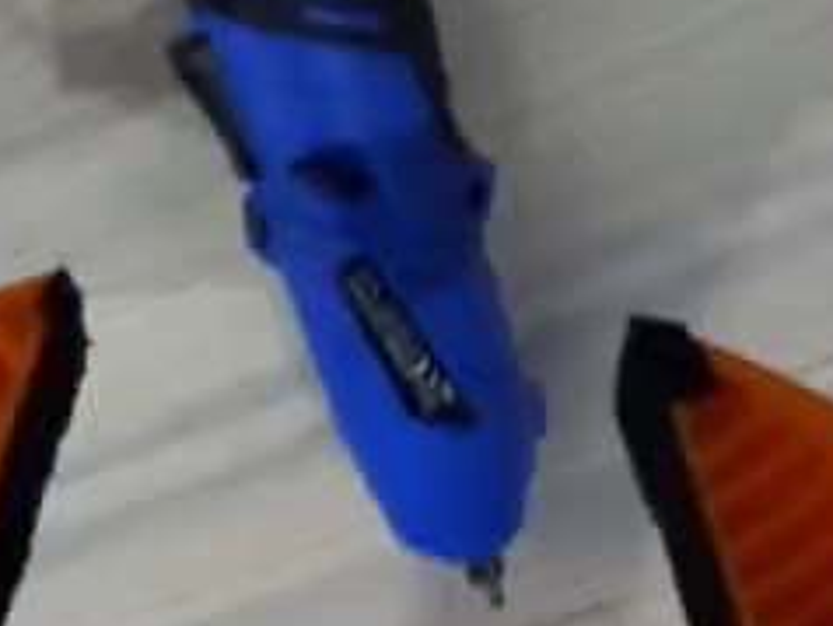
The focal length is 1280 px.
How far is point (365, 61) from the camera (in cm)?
26.2
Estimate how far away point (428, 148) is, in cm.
27.2
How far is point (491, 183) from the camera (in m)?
0.288
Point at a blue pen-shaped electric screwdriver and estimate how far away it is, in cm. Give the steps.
Location: (309, 68)
Edges: (245, 201), (453, 127)
Apparent span = √((453 - 245)² + (201 - 127)²) = 221 px
Physical span ≈ 4.8 cm
Distance = focal length · physical span / apparent span = 1280 · 4.8 / 221 = 27.8 cm
